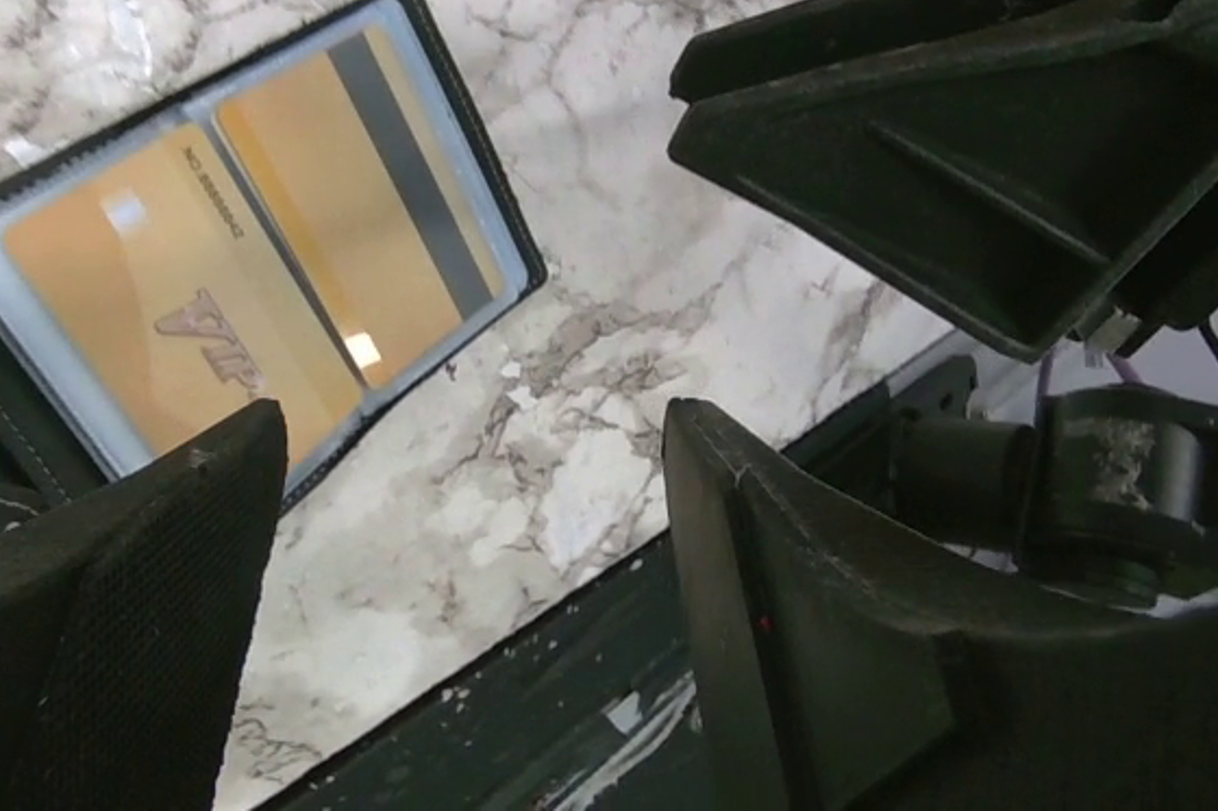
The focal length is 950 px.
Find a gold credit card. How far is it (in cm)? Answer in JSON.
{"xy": [148, 261], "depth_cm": 21.7}
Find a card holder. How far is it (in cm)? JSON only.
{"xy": [20, 464], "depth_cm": 20.2}
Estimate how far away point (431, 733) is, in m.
0.29
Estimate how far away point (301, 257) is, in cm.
24.3
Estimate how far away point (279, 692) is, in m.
0.25
